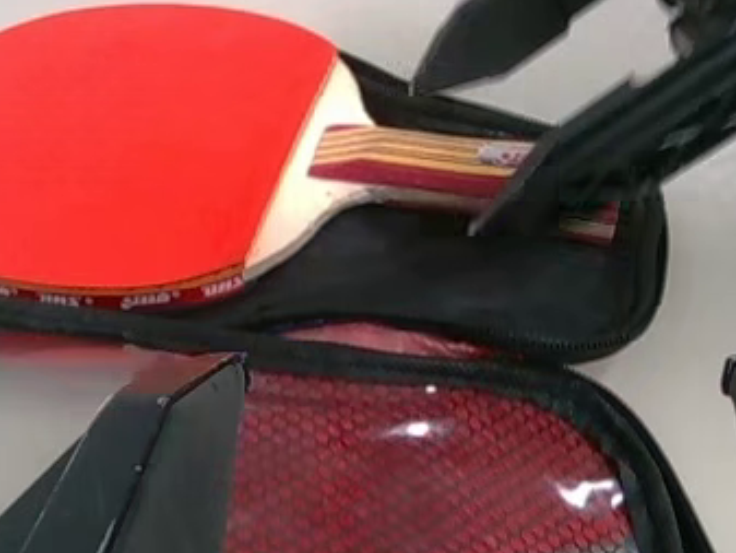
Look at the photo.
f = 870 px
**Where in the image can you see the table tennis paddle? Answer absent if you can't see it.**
column 114, row 143

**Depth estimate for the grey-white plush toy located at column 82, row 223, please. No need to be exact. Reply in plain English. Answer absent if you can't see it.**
absent

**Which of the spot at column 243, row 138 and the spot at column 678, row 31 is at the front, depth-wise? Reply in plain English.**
Going with the spot at column 678, row 31.

